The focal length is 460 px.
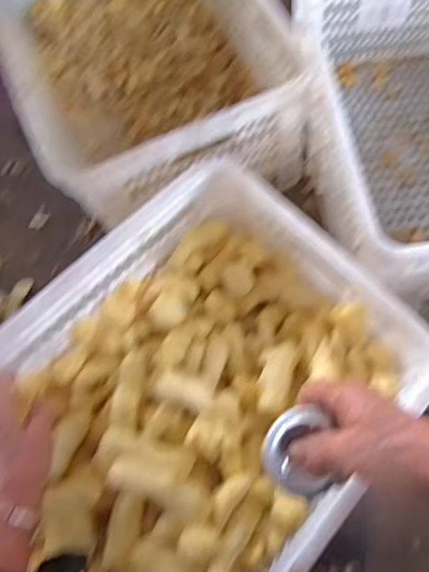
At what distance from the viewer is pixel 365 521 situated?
2.235 feet

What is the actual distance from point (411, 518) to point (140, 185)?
1.954ft

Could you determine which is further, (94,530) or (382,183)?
(382,183)

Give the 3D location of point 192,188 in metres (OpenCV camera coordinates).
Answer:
(-0.024, -0.121, 0.552)

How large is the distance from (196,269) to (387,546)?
0.461 metres

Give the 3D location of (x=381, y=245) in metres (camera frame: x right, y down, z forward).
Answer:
(0.186, -0.046, 0.486)

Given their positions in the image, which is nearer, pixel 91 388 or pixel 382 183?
pixel 91 388

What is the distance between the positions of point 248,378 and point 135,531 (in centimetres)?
17.8

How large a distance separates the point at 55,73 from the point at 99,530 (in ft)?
2.155

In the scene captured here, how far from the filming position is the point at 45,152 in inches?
22.19

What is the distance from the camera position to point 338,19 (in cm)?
73.7

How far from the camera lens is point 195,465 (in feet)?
1.685

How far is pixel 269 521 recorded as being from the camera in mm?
494

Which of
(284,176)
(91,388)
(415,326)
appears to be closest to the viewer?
(415,326)

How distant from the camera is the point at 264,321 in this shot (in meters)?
0.602

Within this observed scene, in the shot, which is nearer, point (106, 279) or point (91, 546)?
point (91, 546)

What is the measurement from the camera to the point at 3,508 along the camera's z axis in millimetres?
437

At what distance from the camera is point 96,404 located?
586 millimetres

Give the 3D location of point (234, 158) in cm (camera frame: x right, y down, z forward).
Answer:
(3.0, -18.8, 65.2)

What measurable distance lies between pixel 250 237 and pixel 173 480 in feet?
0.964

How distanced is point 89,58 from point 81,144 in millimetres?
171

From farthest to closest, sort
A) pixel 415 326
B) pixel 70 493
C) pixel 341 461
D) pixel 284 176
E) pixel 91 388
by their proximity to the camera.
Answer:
pixel 284 176 → pixel 91 388 → pixel 70 493 → pixel 415 326 → pixel 341 461

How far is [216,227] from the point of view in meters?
0.622
